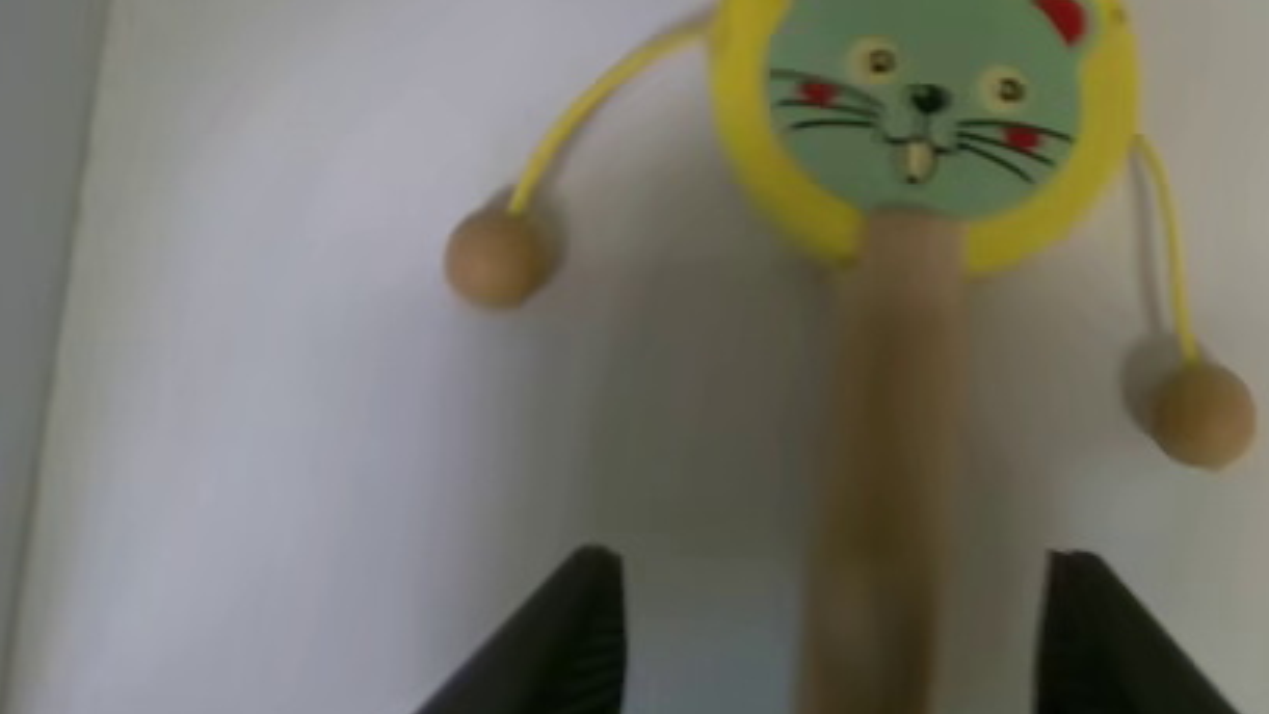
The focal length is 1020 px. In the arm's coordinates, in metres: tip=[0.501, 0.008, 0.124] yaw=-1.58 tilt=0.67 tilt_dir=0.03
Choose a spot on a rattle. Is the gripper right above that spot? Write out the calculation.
Rattle: pixel (911, 32)
Going straight down, the gripper lands at: (773, 543)
Gap right in the image ~ 0.015 m
Gap up in the image ~ 0.061 m
Image right, in the arm's axes = (cos(yaw), sin(yaw)) = (cos(-1.58), sin(-1.58)) = (-0.009, -1.000)
Image up, in the arm's axes = (-sin(yaw), cos(yaw)) = (1.000, -0.009)
Move = gap right * image right + gap up * image up = 0.015 * (-0.009, -1.000) + 0.061 * (1.000, -0.009) = (0.061, -0.016) m
Target = tip + move = (0.501, 0.008) + (0.061, -0.016) = (0.562, -0.008) m
Distance to move = sqrt(0.061**2 + (-0.016)**2) = 0.063 m
Lined up (within 0.02 m)? 0.063 >= 0.02, so no
